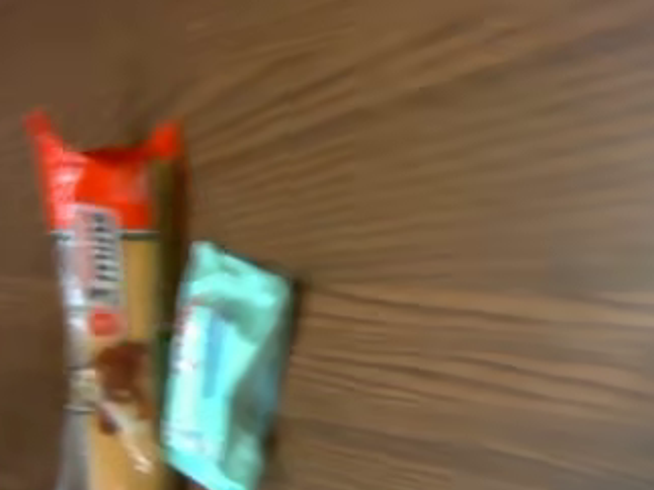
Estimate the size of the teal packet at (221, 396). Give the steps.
Physical size ~ 12.6 cm
Edges: (207, 488), (242, 260)
Size in the image = sqrt((242 - 207)**2 + (488 - 260)**2) = 231 px
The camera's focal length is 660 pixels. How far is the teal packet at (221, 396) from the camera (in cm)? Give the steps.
Depth = focal length * physical size / size in the image = 660 * 12.6 / 231 = 36.0 cm
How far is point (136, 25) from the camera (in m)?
0.41
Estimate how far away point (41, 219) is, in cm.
48.0
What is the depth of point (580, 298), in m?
0.27
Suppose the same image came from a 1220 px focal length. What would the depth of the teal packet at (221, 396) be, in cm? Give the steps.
Depth = focal length * physical size / size in the image = 1220 * 12.6 / 231 = 66.5 cm
